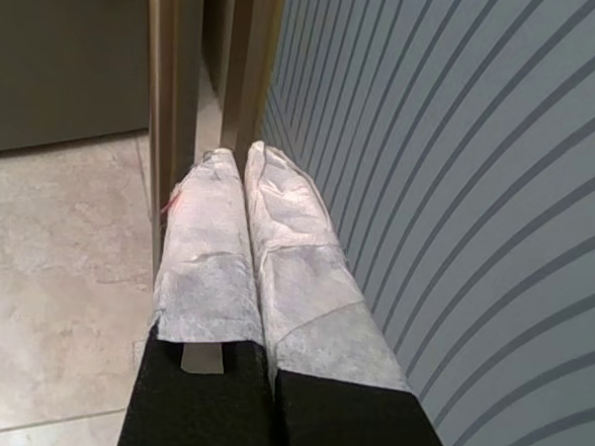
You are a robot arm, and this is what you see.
What is the depth value of point <110, 41>? Answer in centimetres.

That's 75.8 centimeters.

Judging from the image, how far is point <129, 340> from point <38, 364>? Answer in centimetres.

Somewhere around 10.6 centimeters.

Estimate how far from the lens point <76, 11> is. Answer in centimetres.

I'd estimate 70.5 centimeters.

What's the distance to point <76, 238> from the camera position? Answer in centimetres.

Roughly 81.5 centimeters from the viewpoint.

Work out how far point <38, 364> is from the camera's viewpoint. Answer in centimetres.

Roughly 71.5 centimeters from the viewpoint.

How far does the camera sit from point <60, 18>? Answer in centimetres.

I'd say 70.4 centimeters.

Can you estimate how far point <110, 41> is from point <9, 373>? Answer in centimetres.

Around 40.8 centimeters, point to point.

